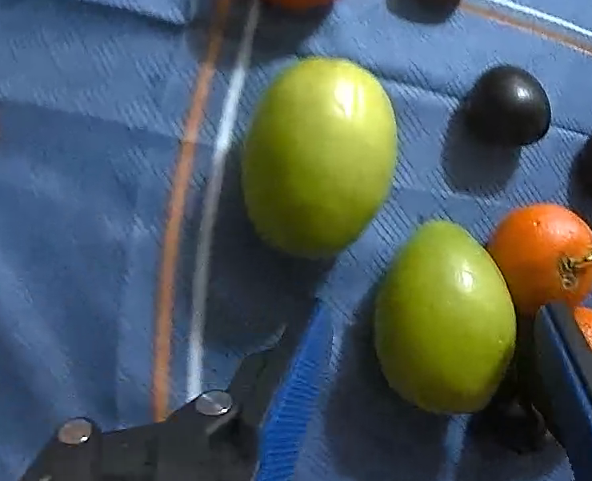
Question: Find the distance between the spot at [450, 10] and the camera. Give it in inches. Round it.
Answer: 6 in

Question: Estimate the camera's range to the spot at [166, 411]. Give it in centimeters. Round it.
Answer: 13 cm

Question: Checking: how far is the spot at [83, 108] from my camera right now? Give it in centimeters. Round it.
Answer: 13 cm

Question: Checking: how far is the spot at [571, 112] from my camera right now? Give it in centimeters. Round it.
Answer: 16 cm

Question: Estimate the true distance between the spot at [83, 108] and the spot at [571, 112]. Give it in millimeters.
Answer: 166 mm

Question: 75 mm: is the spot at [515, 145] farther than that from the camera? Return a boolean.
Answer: True

